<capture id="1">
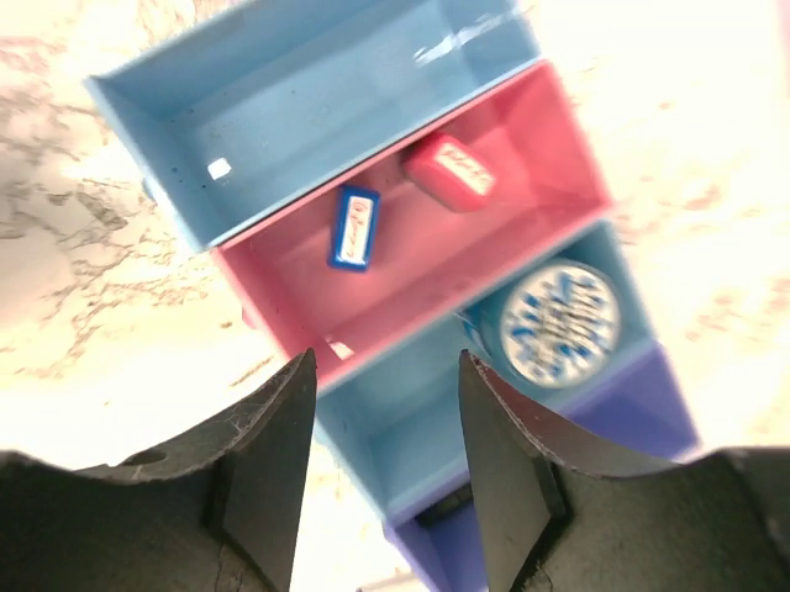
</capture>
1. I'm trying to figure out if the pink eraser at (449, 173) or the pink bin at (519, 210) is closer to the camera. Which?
The pink eraser
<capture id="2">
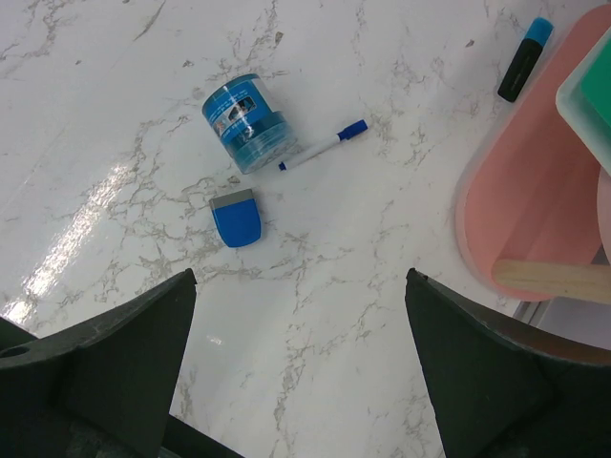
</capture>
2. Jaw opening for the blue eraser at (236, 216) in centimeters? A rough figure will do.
4 centimetres
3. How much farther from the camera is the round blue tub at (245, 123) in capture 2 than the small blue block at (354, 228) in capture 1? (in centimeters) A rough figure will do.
11 centimetres
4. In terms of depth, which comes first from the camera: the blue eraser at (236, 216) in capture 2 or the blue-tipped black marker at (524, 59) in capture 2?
The blue eraser
